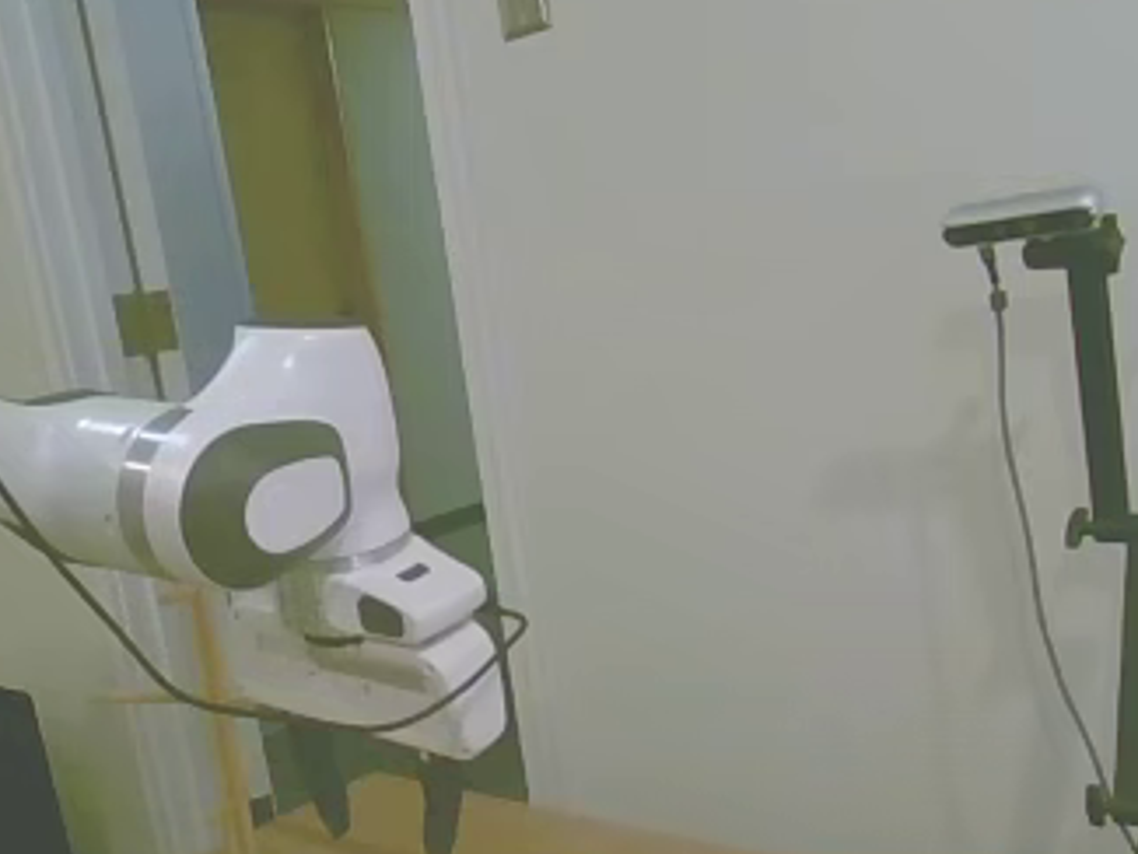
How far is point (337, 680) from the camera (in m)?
0.85
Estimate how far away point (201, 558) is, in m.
0.69
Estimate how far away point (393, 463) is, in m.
0.79
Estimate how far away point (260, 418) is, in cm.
71.1
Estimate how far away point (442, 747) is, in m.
0.83
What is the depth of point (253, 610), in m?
0.87
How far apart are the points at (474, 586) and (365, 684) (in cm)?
9.7
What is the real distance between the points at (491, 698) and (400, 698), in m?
0.06
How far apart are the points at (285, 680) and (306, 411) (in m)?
0.21
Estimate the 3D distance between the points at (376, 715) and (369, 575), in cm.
9.9
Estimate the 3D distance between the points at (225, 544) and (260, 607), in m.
0.18
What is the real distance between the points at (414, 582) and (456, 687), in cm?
6.5
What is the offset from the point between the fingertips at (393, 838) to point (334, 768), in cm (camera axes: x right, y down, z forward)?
-3.9, -4.6, -0.1
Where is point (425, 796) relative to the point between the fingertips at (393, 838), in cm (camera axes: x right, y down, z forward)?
2.7, -3.5, -5.4
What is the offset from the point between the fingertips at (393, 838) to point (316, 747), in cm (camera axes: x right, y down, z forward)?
-4.9, -6.1, -0.9
